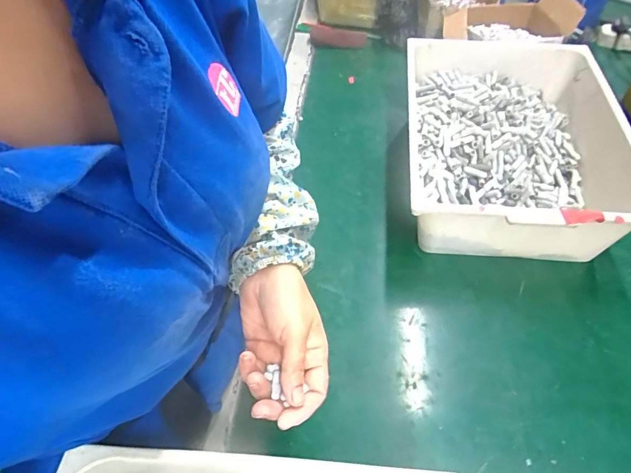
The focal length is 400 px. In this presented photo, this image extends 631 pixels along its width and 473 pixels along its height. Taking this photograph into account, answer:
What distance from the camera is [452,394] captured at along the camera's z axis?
0.424m

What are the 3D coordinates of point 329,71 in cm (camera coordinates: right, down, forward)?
(3.0, -33.3, 80.9)

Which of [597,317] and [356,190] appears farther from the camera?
[356,190]

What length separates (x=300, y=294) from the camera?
0.314 meters

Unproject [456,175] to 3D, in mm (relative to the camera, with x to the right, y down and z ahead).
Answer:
(191, -83, 529)

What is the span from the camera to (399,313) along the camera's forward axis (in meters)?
0.488

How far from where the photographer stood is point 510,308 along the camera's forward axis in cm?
47.2

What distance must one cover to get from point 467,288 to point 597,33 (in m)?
0.747

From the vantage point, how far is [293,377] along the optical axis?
300mm

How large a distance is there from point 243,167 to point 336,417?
294 millimetres

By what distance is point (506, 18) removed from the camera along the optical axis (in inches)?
28.79

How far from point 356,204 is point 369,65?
0.395 metres

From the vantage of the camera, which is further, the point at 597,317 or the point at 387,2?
the point at 387,2

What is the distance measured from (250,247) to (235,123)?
0.347ft

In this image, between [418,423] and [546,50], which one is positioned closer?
[418,423]

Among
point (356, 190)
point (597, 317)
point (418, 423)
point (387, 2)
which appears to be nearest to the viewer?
point (418, 423)

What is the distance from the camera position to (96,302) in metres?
0.182

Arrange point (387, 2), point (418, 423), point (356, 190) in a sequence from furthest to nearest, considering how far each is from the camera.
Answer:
point (387, 2) > point (356, 190) > point (418, 423)

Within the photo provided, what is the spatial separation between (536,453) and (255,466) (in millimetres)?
267

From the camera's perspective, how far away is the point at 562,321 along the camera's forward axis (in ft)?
1.500

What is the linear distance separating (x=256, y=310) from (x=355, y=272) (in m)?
0.219

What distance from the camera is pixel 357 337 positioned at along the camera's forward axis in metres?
0.478

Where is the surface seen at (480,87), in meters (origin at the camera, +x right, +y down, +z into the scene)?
(0.252, -0.227, 0.593)
